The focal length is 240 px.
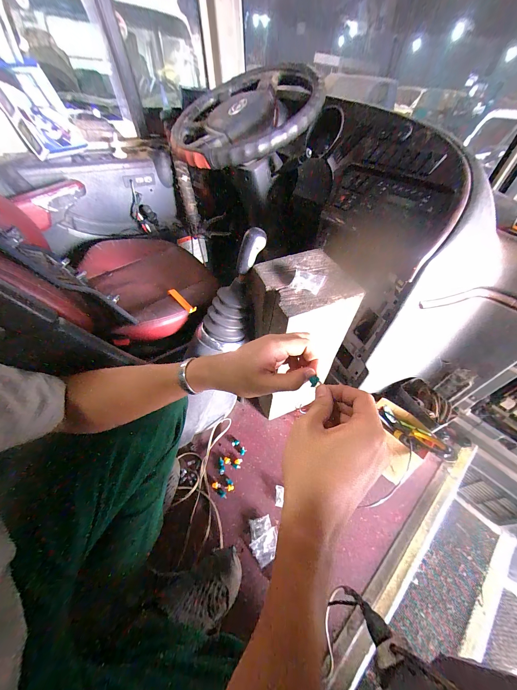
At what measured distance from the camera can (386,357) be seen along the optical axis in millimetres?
746

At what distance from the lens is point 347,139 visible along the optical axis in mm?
721

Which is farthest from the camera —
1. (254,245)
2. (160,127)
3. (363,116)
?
(160,127)

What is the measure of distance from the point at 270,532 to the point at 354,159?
107.2cm

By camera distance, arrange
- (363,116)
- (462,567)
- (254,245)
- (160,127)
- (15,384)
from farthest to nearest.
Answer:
(160,127) > (462,567) > (363,116) > (254,245) > (15,384)

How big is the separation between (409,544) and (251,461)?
48.1 centimetres

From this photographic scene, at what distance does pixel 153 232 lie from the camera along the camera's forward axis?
1.14m

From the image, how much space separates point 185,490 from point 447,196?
0.95 metres

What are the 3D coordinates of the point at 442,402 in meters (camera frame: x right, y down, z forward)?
(0.627, 0.195, 0.824)

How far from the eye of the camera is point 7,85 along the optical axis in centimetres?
74.0

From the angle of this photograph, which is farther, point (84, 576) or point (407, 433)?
point (407, 433)

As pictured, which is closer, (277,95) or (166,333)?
(166,333)

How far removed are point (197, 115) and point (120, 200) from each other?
1.524ft

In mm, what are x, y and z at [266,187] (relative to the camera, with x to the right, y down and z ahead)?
(32, -602, 925)

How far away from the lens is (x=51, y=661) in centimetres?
23.9

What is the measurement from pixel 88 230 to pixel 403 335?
1.26m

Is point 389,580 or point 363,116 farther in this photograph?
point 363,116

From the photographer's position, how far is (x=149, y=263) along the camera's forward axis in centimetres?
94.0

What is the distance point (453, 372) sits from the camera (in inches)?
31.05

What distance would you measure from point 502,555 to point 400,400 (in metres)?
0.67

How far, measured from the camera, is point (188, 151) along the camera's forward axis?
2.294ft

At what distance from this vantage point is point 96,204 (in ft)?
3.32

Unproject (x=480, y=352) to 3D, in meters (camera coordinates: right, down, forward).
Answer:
(0.650, 0.021, 0.709)
